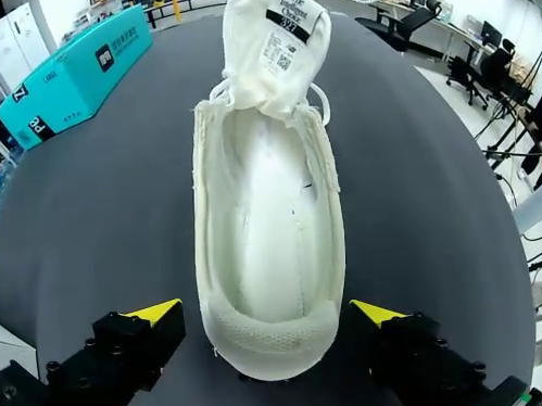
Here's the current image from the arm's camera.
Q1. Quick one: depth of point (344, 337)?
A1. about 5.9 in

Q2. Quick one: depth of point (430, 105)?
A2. about 12.0 in

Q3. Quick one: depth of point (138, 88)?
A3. about 13.7 in

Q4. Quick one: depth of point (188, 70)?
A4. about 14.3 in

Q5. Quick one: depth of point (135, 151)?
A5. about 10.1 in

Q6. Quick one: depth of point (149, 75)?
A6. about 14.7 in

